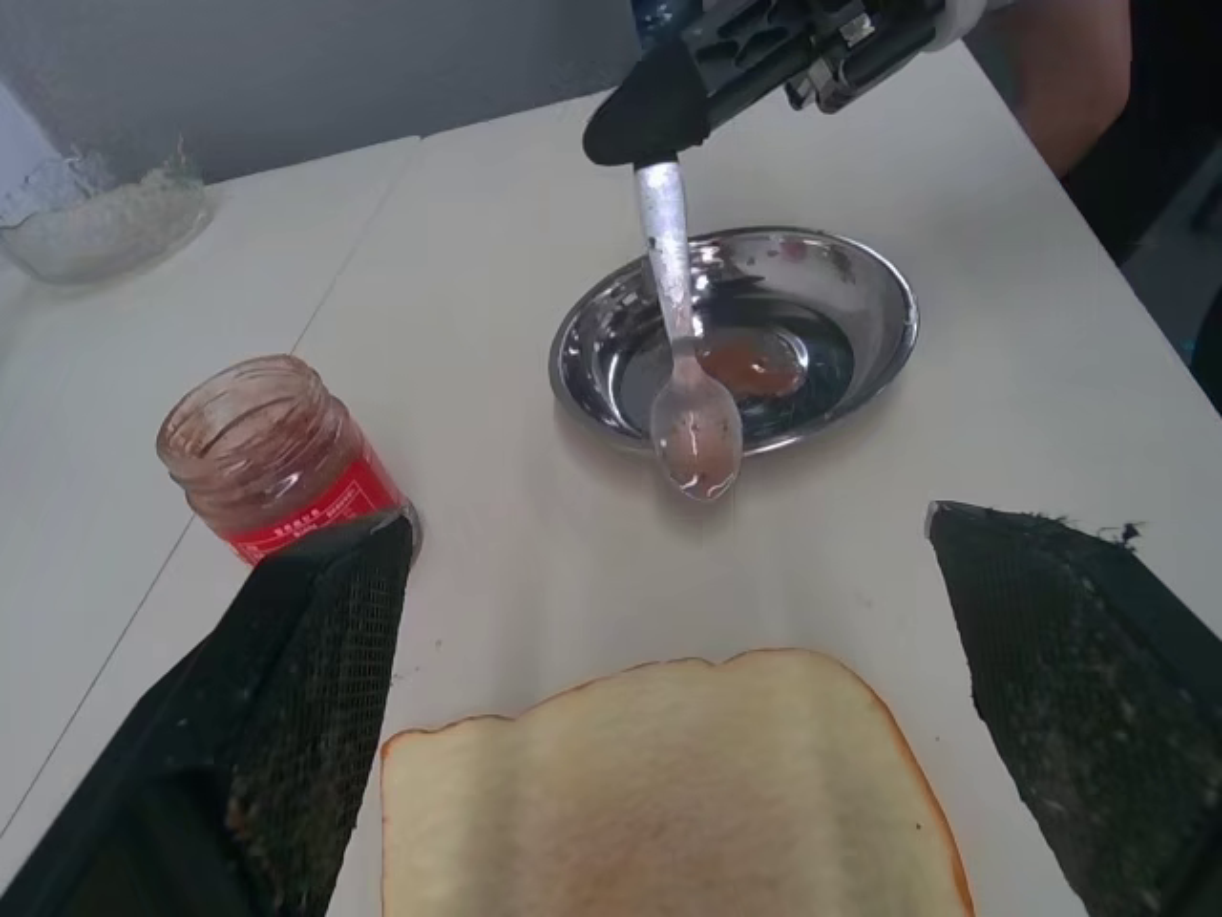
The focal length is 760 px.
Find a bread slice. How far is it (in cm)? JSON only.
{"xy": [753, 784], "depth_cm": 17.9}
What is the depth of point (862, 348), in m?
0.284
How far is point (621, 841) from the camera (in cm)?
17.8
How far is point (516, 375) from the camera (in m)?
0.338
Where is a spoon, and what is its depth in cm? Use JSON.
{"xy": [694, 415], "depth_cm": 23.7}
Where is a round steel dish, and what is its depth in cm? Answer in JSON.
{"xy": [821, 300], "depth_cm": 30.8}
